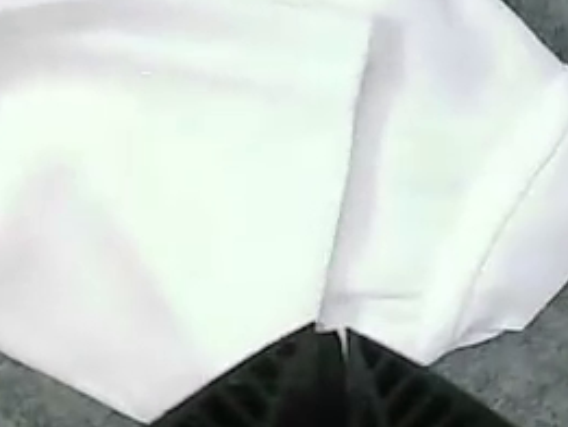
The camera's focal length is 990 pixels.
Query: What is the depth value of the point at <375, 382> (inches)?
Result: 4.8 inches.
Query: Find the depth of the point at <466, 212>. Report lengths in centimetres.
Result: It's roughly 21.3 centimetres from the lens.
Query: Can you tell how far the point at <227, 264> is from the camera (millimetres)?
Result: The point at <227, 264> sits about 211 millimetres away.
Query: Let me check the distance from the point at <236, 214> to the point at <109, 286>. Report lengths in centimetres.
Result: Roughly 3.0 centimetres.
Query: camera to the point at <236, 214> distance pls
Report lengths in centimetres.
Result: I'd say 21.0 centimetres.
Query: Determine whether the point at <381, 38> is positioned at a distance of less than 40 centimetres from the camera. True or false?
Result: true
